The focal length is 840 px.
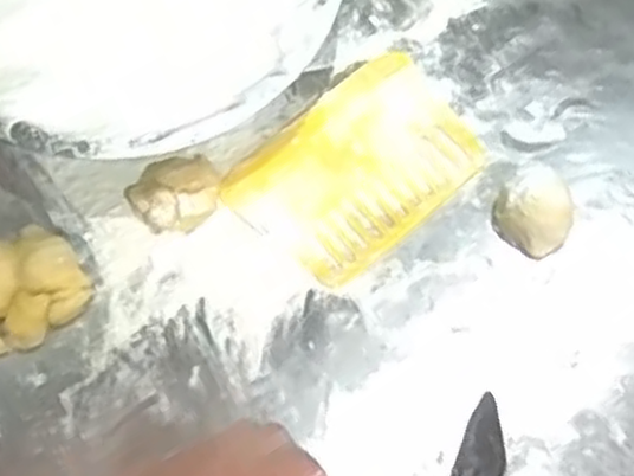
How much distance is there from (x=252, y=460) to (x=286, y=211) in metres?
0.186

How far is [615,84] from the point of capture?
592 mm

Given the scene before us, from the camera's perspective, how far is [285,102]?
0.605 metres

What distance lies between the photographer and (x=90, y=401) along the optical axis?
0.535 m

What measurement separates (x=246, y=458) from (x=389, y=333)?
143 mm

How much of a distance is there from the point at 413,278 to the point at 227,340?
12.7 cm

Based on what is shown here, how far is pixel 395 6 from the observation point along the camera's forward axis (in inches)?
24.89

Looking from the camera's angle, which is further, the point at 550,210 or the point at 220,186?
the point at 220,186

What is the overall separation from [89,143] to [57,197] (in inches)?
3.80

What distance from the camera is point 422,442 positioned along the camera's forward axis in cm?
51.8

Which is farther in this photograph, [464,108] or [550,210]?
[464,108]

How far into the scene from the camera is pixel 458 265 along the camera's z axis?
0.554 meters

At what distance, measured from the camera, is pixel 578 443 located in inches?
20.25

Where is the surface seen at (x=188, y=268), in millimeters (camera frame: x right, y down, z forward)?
(-85, 20, 562)

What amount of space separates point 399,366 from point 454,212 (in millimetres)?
111

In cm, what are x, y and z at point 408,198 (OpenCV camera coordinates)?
(6.2, -2.7, 56.9)

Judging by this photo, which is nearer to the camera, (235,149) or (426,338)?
(426,338)

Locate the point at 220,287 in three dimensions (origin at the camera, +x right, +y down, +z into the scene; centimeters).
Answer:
(-6.3, 3.2, 55.6)

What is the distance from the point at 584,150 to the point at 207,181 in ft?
0.849

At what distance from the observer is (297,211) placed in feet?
1.867

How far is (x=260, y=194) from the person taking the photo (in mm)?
575
